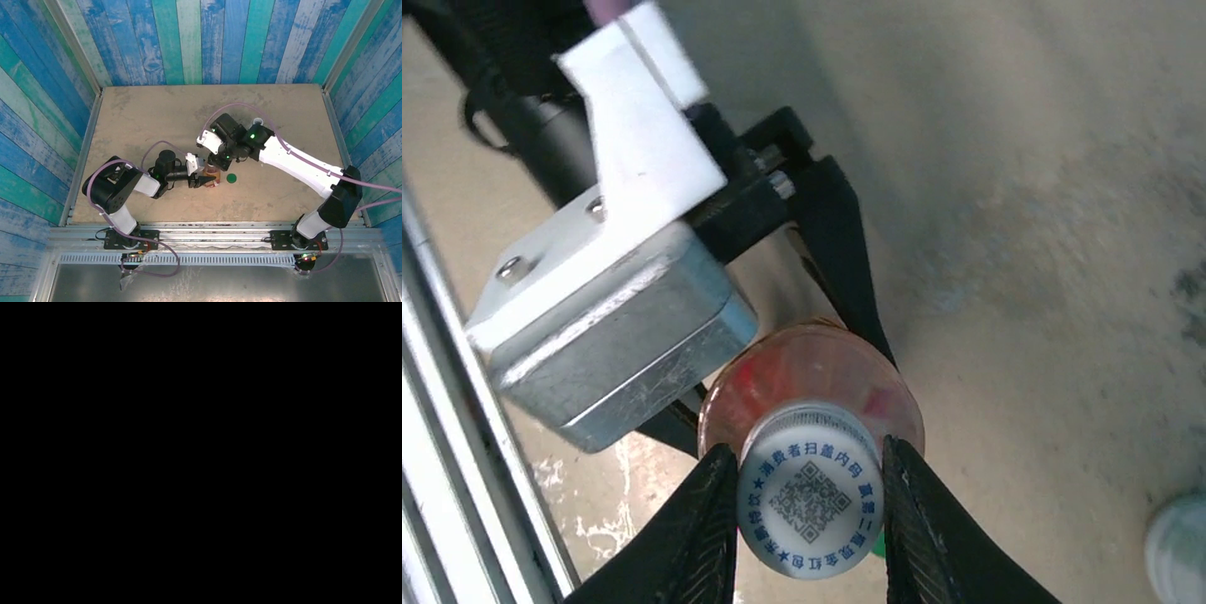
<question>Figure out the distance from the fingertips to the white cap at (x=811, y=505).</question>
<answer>About 8 mm</answer>
